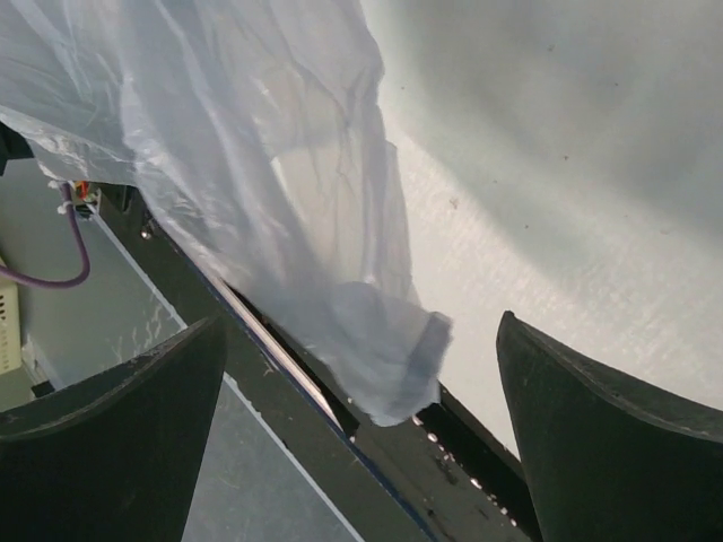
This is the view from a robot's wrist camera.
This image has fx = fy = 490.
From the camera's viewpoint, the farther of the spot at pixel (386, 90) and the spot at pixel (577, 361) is the spot at pixel (386, 90).
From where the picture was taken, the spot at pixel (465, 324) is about 0.247 meters away.
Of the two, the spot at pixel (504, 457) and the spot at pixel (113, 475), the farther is the spot at pixel (504, 457).
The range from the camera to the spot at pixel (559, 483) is 0.101 meters.
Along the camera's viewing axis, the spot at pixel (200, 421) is 0.124 meters out.
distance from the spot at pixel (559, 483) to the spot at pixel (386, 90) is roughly 0.195 meters
